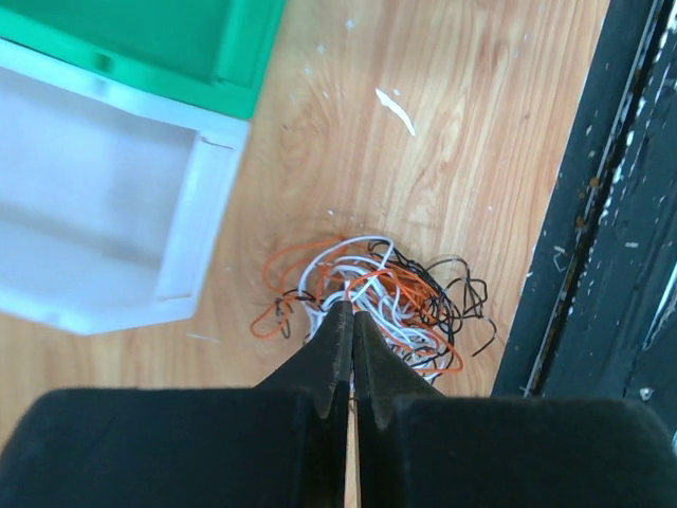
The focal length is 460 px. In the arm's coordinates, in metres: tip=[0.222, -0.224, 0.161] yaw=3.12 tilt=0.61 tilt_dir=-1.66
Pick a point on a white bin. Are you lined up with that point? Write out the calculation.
White bin: at (68, 171)
Going straight down, the gripper lands at: (347, 225)
Error right in the picture ≈ -0.168 m
Error up in the picture ≈ 0.034 m
Picture right, in the arm's axes = (cos(yaw), sin(yaw)) = (cos(3.12), sin(3.12)) = (-1.000, 0.022)
Picture up, in the arm's axes = (-sin(yaw), cos(yaw)) = (-0.022, -1.000)
Move = error right × picture right + error up × picture up = -0.168 × (-1.000, 0.022) + 0.034 × (-0.022, -1.000) = (0.167, -0.038) m
Target = tip + move = (0.222, -0.224) + (0.167, -0.038) = (0.389, -0.262) m
Length of the move = √(0.167² + (-0.038)²) = 0.171 m
Lined up (within 0.02 m)? 0.171 ≥ 0.02, so no
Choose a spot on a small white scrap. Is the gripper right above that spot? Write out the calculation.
Small white scrap: at (385, 100)
Going straight down, the gripper lands at: (347, 225)
Error right in the picture ≈ 0.022 m
Error up in the picture ≈ 0.078 m
Picture right, in the arm's axes = (cos(yaw), sin(yaw)) = (cos(3.12), sin(3.12)) = (-1.000, 0.022)
Picture up, in the arm's axes = (-sin(yaw), cos(yaw)) = (-0.022, -1.000)
Move = error right × picture right + error up × picture up = 0.022 × (-1.000, 0.022) + 0.078 × (-0.022, -1.000) = (-0.024, -0.078) m
Target = tip + move = (0.222, -0.224) + (-0.024, -0.078) = (0.198, -0.302) m
Length of the move = √((-0.024)² + (-0.078)²) = 0.082 m
Lined up (within 0.02 m)? 0.082 ≥ 0.02, so no
